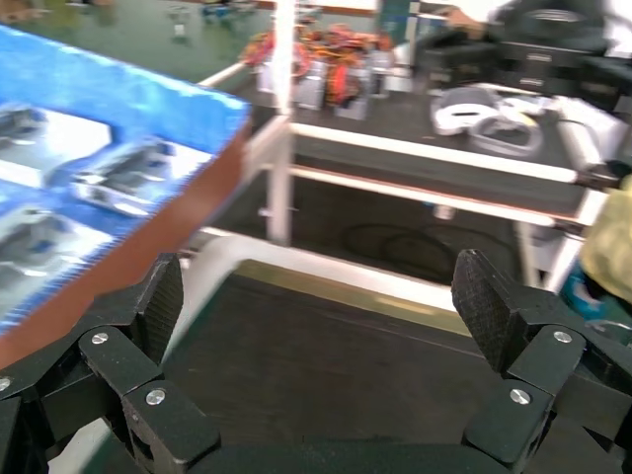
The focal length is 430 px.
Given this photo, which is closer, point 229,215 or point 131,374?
point 131,374

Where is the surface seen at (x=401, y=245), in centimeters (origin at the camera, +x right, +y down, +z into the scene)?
(28.1, 2.9, 144.7)

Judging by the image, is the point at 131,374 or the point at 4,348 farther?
the point at 4,348

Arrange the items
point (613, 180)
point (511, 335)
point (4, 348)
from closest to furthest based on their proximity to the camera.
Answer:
1. point (511, 335)
2. point (4, 348)
3. point (613, 180)

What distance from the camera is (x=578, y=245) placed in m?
1.022

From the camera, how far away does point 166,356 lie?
0.519m

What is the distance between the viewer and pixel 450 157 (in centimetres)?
98.9

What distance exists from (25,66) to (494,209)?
3.055 feet

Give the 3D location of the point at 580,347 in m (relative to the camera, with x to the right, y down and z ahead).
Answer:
(0.062, 0.026, 0.104)

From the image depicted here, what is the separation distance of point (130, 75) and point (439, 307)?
501mm

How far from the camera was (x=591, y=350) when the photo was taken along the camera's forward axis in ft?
0.356

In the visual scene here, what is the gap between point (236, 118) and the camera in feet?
1.389

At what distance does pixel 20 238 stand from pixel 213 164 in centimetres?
15.9

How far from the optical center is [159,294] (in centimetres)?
13.1

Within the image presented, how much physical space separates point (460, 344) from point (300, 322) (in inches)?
8.39

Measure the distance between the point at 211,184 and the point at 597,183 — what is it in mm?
909

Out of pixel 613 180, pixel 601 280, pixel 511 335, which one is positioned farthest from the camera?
pixel 601 280

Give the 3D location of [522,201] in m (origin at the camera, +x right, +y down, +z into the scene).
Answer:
(0.464, -0.078, 0.992)

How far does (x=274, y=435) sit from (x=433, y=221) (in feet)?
4.128

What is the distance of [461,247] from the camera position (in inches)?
58.00

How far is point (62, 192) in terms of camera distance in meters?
0.393

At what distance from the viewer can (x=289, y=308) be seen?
0.601m

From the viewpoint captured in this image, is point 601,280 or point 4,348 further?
point 601,280
